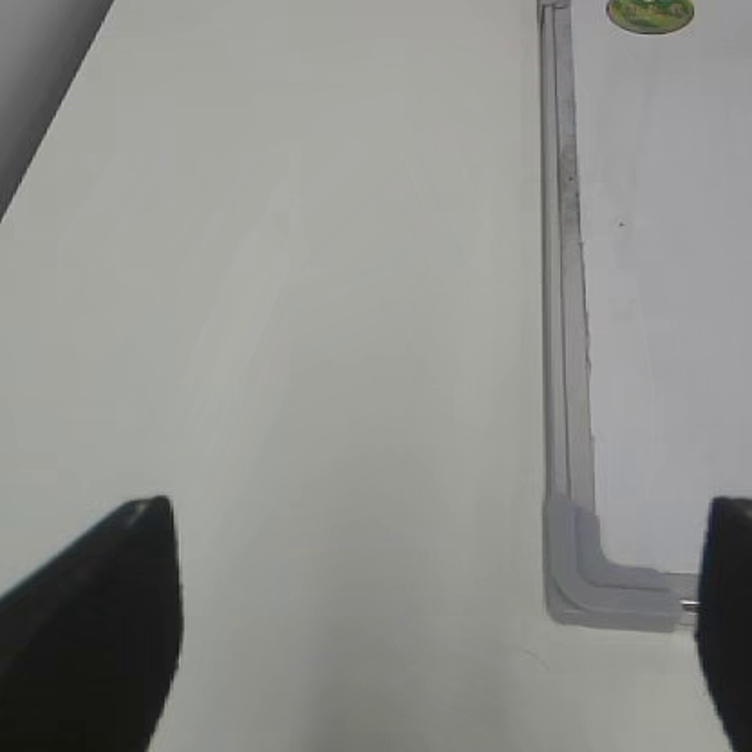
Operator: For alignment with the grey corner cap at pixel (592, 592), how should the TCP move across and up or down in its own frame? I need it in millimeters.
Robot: Right: 62 millimeters, then down: 126 millimeters
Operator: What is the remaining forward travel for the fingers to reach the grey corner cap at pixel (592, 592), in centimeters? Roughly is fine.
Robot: Around 17 centimeters
